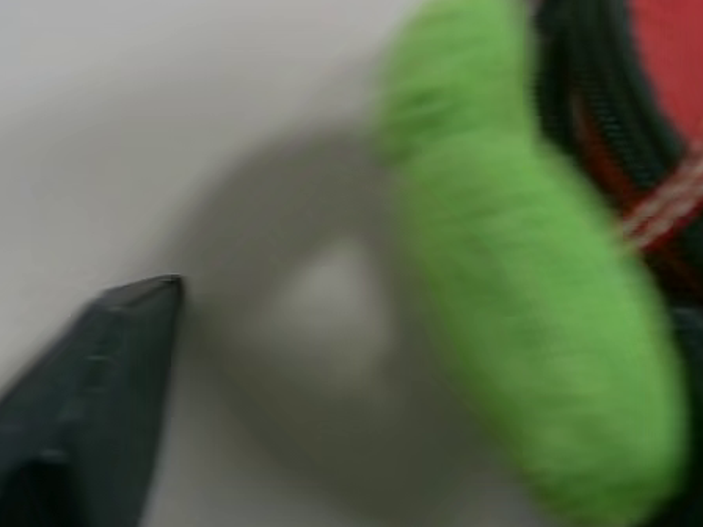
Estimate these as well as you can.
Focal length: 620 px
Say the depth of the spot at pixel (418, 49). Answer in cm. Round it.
9 centimetres

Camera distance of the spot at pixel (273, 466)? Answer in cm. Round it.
10 centimetres

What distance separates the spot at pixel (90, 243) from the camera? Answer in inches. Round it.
4 inches

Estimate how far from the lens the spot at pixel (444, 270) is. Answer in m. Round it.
0.08 metres

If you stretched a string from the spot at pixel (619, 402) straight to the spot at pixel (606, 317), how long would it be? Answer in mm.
10 millimetres

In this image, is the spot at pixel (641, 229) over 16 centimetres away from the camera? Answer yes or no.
No

